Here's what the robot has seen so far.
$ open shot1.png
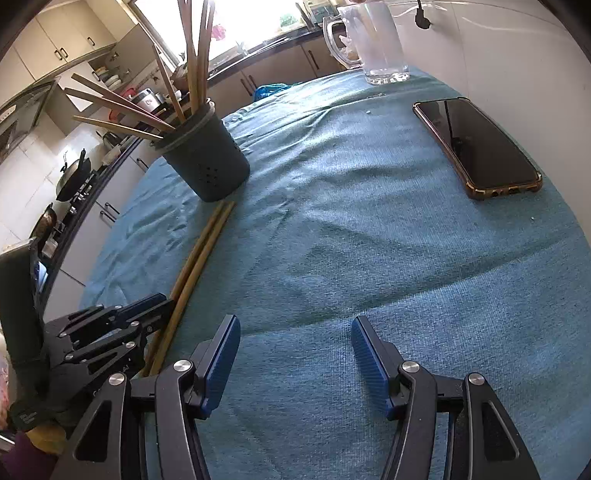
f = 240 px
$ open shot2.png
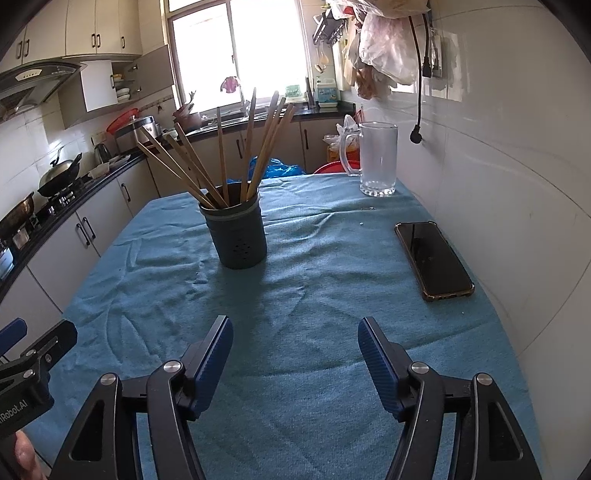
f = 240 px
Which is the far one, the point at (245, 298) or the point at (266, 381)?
point at (245, 298)
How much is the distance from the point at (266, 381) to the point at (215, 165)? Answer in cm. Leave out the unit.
149.2
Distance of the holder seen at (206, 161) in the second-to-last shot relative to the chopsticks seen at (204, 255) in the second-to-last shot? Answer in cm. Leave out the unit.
9.8
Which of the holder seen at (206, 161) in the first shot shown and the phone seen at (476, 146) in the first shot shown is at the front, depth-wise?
phone
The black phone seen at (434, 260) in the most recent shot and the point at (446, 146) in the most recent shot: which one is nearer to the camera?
black phone seen at (434, 260) in the most recent shot
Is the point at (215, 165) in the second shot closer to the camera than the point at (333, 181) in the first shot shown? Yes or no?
no
